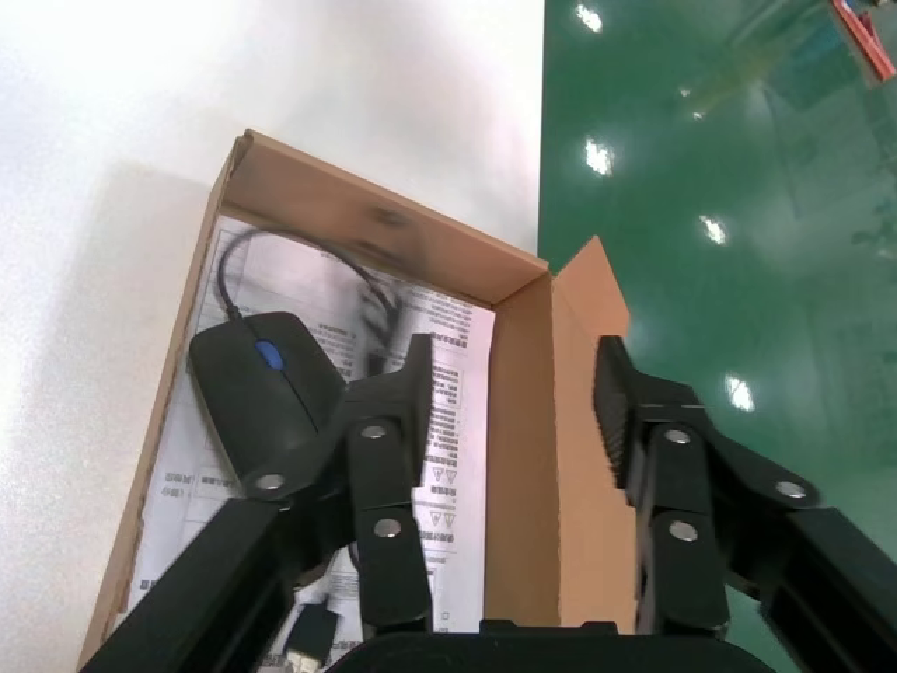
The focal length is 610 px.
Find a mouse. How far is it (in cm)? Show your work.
Pixel: (265, 405)
Opposite edges: (206, 423), (316, 340)
Span in the image = sqrt((316 - 206)^2 + (423 - 340)^2) = 138 px
True span: about 5.8 cm
Distance = focal length * true span / span in the image = 610 * 5.8 / 138 = 25.6 cm
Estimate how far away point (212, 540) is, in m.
0.10
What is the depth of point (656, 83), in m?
2.22
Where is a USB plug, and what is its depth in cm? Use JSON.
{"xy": [306, 638], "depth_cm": 24.9}
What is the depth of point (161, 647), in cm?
7.9
